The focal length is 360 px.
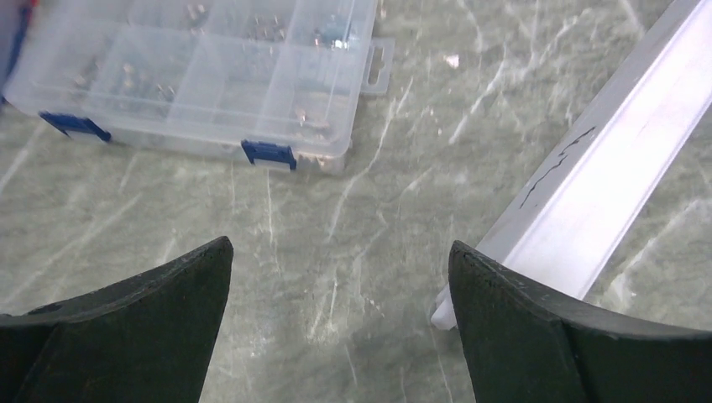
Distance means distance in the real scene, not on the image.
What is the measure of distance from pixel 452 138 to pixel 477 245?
7.5 cm

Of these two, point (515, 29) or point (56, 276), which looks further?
point (515, 29)

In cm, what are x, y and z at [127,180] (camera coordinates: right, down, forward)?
(-14.9, -1.5, 23.5)

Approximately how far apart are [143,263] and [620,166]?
250mm

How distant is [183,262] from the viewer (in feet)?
0.368

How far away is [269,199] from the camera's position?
22.9 cm

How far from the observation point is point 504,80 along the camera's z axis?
10.17 inches

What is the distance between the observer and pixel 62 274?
214 mm

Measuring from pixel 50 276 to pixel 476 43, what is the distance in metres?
0.323

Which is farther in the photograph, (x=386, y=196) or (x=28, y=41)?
(x=28, y=41)

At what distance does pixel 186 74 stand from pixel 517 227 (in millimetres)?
198

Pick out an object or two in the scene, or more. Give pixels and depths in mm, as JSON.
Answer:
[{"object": "long white power strip", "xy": [588, 193], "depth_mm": 142}]

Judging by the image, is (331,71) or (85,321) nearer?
(85,321)

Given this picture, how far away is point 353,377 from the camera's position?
7.56 inches

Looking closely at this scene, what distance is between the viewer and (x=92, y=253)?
0.716 feet

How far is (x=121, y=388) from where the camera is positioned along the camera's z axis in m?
0.078

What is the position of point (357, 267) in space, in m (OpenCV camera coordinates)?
(0.001, 0.037, 0.213)

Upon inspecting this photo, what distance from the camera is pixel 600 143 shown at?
14.9cm
